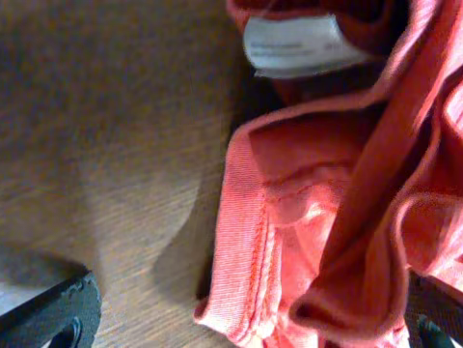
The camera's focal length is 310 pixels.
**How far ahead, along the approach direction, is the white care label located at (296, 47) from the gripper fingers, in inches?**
0.2 inches

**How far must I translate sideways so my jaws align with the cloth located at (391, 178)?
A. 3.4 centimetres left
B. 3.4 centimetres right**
B

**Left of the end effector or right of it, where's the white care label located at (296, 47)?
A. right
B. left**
A

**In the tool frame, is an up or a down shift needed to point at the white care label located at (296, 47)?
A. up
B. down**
A

